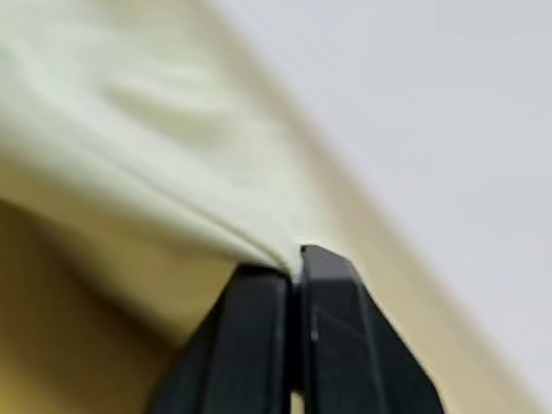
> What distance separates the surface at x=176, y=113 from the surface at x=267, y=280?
4.7 inches.
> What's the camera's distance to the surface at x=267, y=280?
2.9 inches.
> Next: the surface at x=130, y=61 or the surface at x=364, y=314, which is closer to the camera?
The surface at x=364, y=314.
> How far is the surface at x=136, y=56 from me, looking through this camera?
7.9 inches.
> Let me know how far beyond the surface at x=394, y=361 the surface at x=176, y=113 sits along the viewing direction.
4.4 inches.
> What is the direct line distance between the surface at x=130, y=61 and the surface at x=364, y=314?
6.6 inches.
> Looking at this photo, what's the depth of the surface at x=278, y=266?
3.0 inches.
